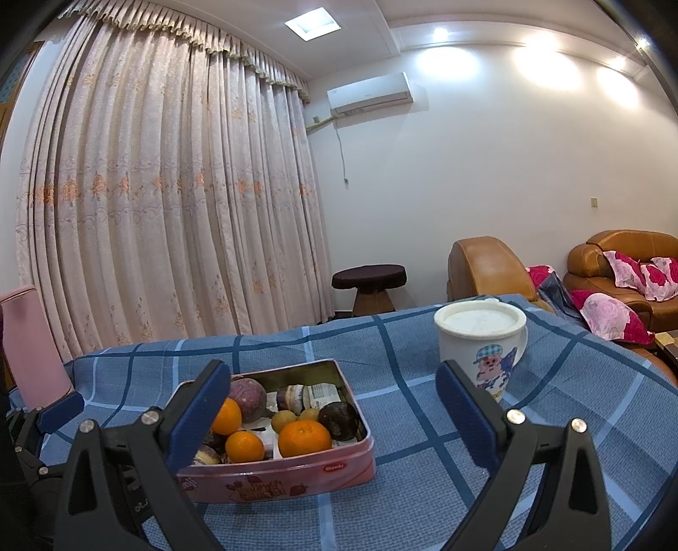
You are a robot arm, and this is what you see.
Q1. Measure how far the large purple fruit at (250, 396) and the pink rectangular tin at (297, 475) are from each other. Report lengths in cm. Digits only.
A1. 11.7

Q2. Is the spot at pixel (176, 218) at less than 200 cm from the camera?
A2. Yes.

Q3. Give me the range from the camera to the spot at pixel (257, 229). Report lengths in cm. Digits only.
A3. 174.0

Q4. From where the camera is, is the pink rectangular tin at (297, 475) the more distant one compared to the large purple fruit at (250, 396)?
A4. No.

